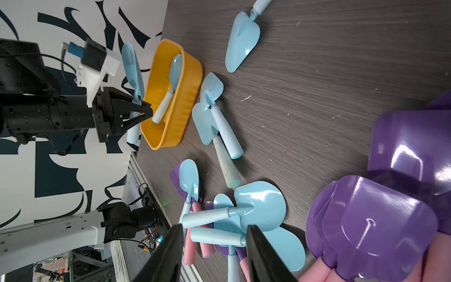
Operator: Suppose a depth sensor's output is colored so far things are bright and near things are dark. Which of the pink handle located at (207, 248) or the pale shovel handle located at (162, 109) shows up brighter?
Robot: the pale shovel handle
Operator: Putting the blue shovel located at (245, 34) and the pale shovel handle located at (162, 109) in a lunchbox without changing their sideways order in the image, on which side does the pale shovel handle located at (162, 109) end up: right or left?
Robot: left
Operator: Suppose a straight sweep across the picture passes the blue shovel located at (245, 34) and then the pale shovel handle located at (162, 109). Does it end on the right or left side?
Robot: left
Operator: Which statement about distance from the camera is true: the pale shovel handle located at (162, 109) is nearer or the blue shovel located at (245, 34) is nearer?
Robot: the blue shovel is nearer
